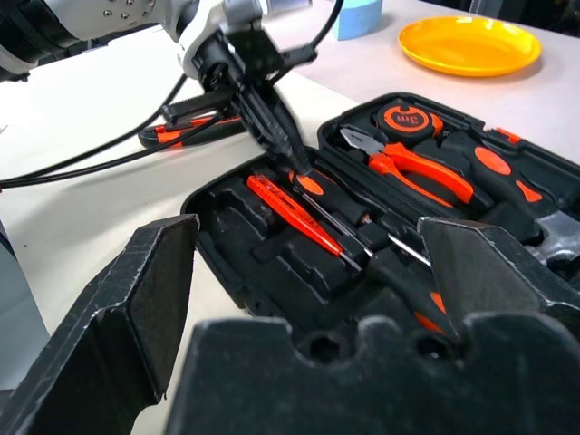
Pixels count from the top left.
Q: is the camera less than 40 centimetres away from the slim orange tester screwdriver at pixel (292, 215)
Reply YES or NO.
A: YES.
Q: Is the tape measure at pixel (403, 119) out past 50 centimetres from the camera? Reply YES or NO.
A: NO.
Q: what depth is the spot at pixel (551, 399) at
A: 4.1 centimetres.
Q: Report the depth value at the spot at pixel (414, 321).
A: 22.0 centimetres.
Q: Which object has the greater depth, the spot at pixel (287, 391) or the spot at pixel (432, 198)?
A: The spot at pixel (432, 198).
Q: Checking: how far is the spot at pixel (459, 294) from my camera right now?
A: 8.2 centimetres.
